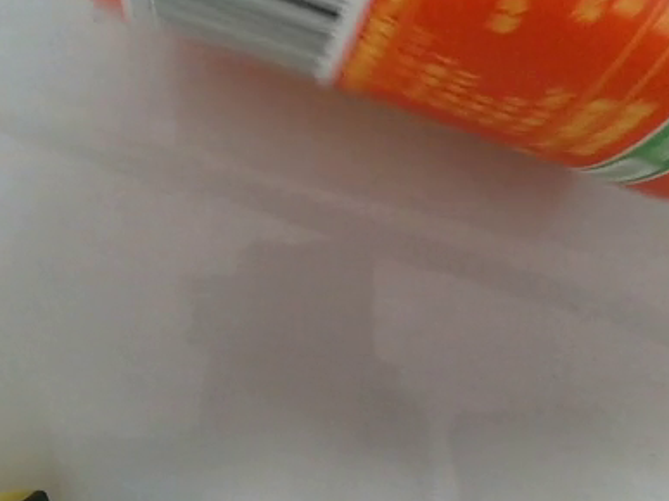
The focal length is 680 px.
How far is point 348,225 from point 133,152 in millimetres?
34

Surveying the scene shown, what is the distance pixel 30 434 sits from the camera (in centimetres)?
10.1

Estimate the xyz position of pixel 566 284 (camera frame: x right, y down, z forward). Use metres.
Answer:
(0.038, 0.005, 0.108)

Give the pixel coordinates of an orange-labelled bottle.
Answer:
(509, 12)

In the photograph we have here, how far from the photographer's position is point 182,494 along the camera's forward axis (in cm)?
10.2

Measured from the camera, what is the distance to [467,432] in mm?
106

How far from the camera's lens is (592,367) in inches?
4.24

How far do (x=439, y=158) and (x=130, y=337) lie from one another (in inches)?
2.17

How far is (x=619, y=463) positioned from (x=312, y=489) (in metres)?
0.050

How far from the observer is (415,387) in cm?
10.5

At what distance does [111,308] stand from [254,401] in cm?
2.6

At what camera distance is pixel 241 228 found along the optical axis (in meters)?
0.105

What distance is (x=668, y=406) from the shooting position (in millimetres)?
108

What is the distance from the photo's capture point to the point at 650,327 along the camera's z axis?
10.9cm

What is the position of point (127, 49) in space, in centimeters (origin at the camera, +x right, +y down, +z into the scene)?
(-3.1, -3.1, 10.6)
